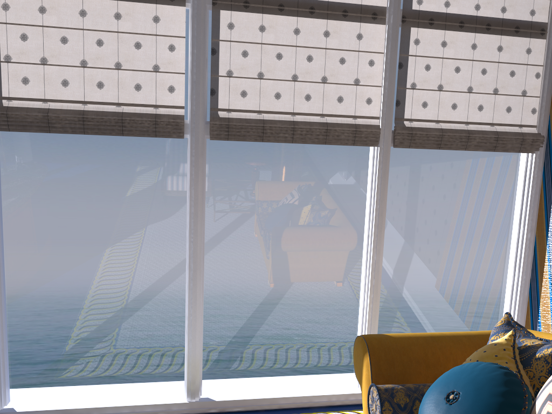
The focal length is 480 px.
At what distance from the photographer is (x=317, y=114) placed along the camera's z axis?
3.77 metres

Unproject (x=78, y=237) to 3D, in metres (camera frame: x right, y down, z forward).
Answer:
(-9.91, 1.21, 22.80)

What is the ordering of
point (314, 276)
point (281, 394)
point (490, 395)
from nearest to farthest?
point (490, 395) < point (281, 394) < point (314, 276)

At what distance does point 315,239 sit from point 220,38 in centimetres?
2309

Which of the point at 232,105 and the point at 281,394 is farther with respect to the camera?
the point at 281,394

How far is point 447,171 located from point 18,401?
26.0m

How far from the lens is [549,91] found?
4.06 metres

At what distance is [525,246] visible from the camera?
14.0 ft

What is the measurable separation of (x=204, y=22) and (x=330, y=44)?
97 cm

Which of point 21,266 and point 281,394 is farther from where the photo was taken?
point 21,266

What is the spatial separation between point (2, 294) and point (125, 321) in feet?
69.7

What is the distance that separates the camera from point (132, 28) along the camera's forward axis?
3451 mm

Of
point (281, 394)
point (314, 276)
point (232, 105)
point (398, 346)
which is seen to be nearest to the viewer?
point (398, 346)

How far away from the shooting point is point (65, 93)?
135 inches

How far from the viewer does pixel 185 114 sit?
85.6 feet

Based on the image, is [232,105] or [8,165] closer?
[232,105]

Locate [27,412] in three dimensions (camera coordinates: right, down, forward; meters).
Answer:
(-1.98, 1.53, 3.66)

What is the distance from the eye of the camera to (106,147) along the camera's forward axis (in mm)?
24274

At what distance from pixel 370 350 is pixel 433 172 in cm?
2652

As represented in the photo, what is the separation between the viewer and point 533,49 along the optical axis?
4.02m

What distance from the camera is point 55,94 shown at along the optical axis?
3.42 meters

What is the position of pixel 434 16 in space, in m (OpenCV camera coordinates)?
(1.18, -1.57, 3.83)

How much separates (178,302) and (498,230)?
59.2 ft
